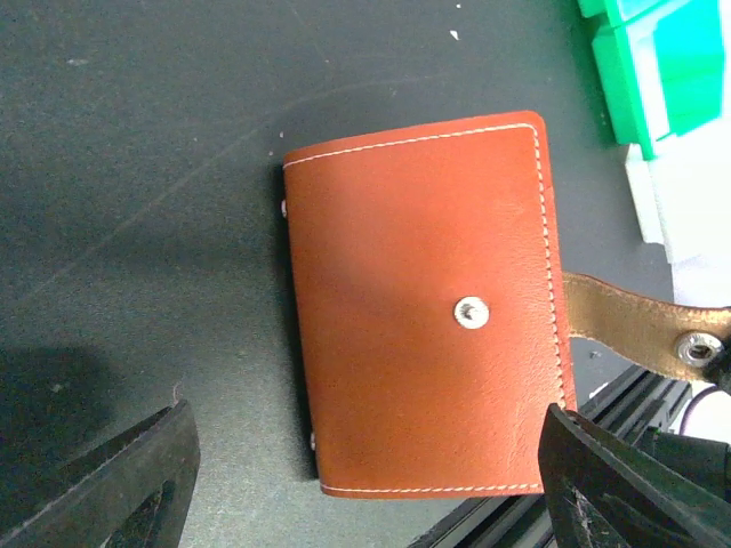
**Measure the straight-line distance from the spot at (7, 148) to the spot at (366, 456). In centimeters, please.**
approx 11.4 centimeters

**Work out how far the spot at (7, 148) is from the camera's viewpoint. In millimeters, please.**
92 millimeters.

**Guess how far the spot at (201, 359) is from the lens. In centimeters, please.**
Depth: 11.9 centimeters.

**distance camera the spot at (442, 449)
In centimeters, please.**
Roughly 12.1 centimeters from the viewpoint.

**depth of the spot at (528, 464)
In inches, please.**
The depth is 4.6 inches.

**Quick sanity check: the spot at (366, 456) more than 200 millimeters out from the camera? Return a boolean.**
False

